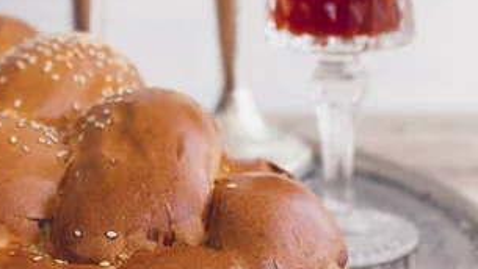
Q: need width of the glass stem at (337,124)
Report lengths in millimetres. Digits only.
A: 14
Q: Okay, and how long is the glass stem at (337,124) in millimetres? Digits only.
A: 61
Q: Work out how far the glass foot is from the camera's viewpoint. Report lengths in millimetres. Digits only.
A: 851
